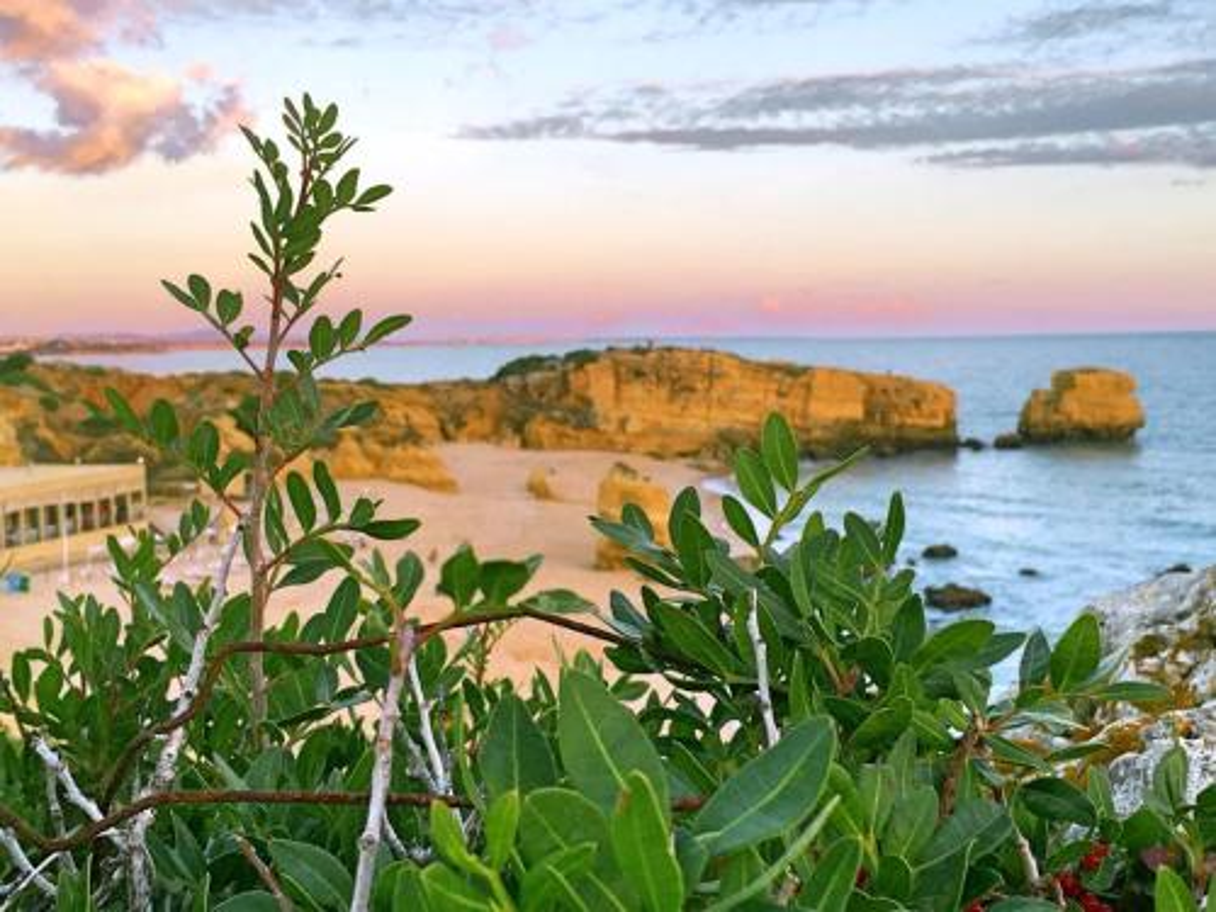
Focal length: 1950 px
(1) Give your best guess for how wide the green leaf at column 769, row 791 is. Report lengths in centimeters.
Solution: 1.9 centimeters
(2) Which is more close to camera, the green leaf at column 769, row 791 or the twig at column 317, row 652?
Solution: The green leaf
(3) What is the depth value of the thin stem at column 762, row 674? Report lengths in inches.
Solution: 21.5 inches
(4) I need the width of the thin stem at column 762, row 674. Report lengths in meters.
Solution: 0.003 meters
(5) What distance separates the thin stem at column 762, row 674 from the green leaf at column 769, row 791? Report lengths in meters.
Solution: 0.075 meters
